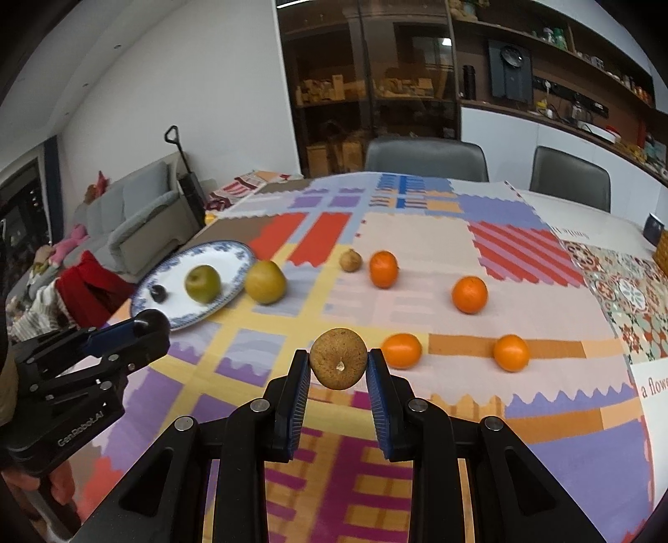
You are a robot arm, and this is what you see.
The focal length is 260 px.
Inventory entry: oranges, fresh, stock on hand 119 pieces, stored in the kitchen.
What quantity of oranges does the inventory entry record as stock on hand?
The entry records 119 pieces of oranges as stock on hand.
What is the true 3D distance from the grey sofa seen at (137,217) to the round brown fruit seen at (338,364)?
1.955m
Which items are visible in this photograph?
The photograph shows a table with a colourful patterned cloth, several fruits, a plate, chairs, a sofa, cabinets and black robotic grippers.
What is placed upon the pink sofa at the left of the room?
The sofa is grey, not pink; a red cloth is on it.
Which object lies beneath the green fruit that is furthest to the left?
A blue and white plate.
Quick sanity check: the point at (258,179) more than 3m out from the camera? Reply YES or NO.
NO
